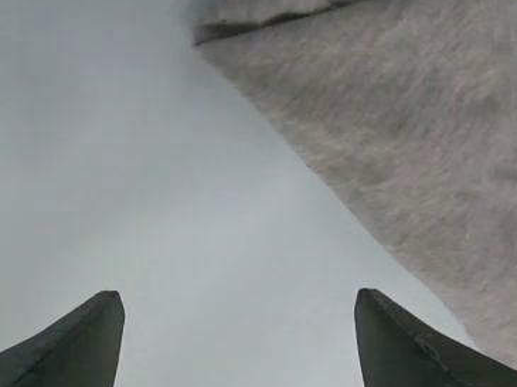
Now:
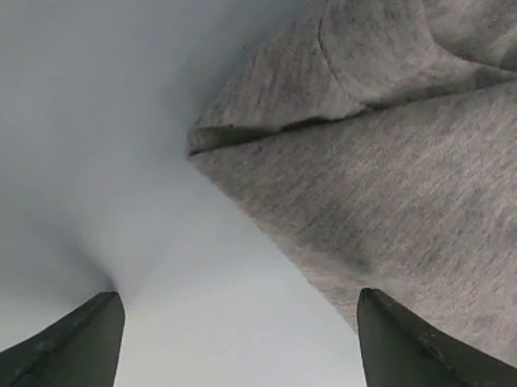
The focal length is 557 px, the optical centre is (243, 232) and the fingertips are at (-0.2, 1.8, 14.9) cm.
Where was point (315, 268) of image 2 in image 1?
[307, 146]
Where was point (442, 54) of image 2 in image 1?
out of view
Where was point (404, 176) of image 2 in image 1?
[368, 57]
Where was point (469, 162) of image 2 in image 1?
[423, 44]
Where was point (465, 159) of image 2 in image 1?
[418, 41]
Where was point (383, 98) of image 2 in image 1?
out of view
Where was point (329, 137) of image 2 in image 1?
[301, 26]
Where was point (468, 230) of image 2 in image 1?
[430, 102]
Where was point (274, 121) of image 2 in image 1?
[257, 14]
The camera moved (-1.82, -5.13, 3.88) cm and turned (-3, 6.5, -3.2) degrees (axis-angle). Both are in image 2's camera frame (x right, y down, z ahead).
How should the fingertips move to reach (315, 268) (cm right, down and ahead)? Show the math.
In image 1: (307, 146)
Lens distortion: small
Corrected for the turn = (307, 146) rotated by (3, -6.5, 3.2) degrees = (249, 119)
Shift in y = 119 − 268 = -149 px
Pixels from centre = 119 − 232 = -113 px
Depth = (focal length × move down − pixels from centre × move ahead) ÷ shift = (557 × (-5.13) − (-113) × 3.88) ÷ (-149) = (-2857.41 − (-438.44)) ÷ (-149) = -2418.97 ÷ (-149) = 16.2 cm
Right of the camera = (x − centre x) × depth ÷ focal length = (315 − 243) × 16.2 ÷ 557 = 2.1 cm
Down from the camera = (y − centre y) × depth ÷ focal length = (268 − 232) × 16.2 ÷ 557 = 1.0 cm
From the fingertips = (right, down, depth) − fingertips = (2.1, 1.0, 16.2) − (-0.2, 1.8, 14.9) = (2.3, -0.8, 1.3) cm
Would closing now pinch that exact spot? maybe
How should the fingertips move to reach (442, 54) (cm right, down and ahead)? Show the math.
In image 1: out of view, so can't triangulate
Depth ≈ 14.0 cm
Right of the camera = (x − centre x) × depth ÷ focal length = (442 − 243) × 14.0 ÷ 557 = 5.0 cm
Down from the camera = (y − centre y) × depth ÷ focal length = (54 − 232) × 14.0 ÷ 557 = -4.5 cm
From the fingertips = (right, down, depth) − fingertips = (5.0, -4.5, 14.0) − (-0.2, 1.8, 14.9) = (5.2, -6.3, -0.9) cm
Would closing now pinch that exact spot? no
